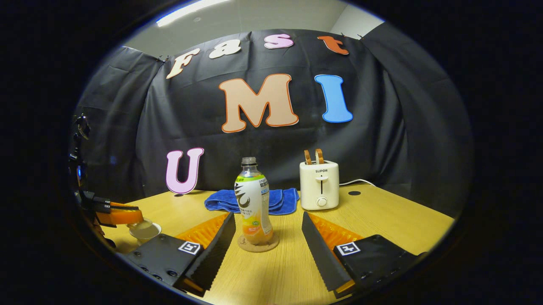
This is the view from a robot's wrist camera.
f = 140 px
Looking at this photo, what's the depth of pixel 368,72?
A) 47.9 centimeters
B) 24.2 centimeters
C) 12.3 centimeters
A) 47.9 centimeters
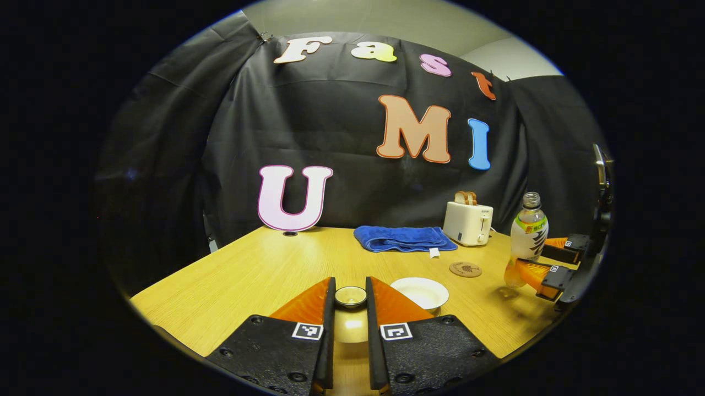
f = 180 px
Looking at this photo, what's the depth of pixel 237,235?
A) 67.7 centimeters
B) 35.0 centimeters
A) 67.7 centimeters
